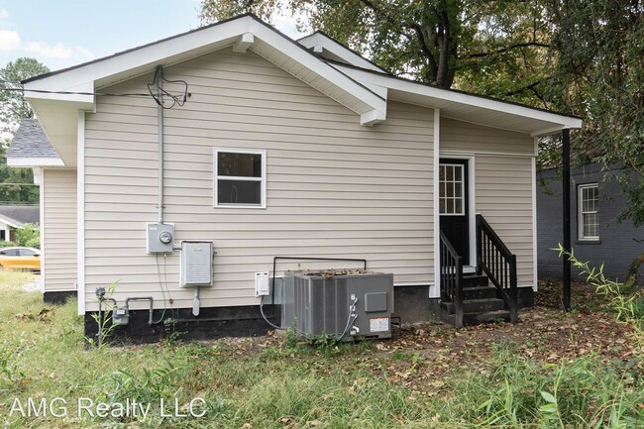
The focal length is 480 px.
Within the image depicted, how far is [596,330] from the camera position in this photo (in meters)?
6.40

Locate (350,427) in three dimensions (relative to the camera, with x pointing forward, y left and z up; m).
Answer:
(3.27, -0.19, -1.46)

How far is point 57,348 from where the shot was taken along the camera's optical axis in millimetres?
5648

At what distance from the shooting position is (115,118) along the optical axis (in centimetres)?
598

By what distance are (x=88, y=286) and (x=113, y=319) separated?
499mm

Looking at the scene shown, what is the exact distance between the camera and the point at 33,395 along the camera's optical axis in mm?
3887

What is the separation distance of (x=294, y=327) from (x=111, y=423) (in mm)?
3157

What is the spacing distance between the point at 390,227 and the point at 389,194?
50cm

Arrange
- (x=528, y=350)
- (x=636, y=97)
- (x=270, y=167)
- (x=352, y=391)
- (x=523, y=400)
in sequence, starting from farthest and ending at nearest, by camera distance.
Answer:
(x=636, y=97) → (x=270, y=167) → (x=528, y=350) → (x=352, y=391) → (x=523, y=400)

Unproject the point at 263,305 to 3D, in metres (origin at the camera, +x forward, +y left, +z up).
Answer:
(6.64, 0.82, -1.26)

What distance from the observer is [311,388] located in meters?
3.95

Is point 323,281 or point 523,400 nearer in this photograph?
point 523,400

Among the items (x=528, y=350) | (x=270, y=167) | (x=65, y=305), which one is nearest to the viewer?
(x=528, y=350)

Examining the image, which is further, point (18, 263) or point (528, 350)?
point (18, 263)

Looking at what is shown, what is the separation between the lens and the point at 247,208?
6.56 metres

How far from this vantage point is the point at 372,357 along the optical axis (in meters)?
5.46

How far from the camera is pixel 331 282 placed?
233 inches

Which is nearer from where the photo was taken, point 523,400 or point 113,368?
point 523,400

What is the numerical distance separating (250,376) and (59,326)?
4.42 metres

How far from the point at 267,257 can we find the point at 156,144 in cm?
209

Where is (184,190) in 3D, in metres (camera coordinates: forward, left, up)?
(6.25, 1.79, 0.31)

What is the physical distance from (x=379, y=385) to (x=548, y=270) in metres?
11.5

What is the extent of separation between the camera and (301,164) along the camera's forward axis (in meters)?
6.84
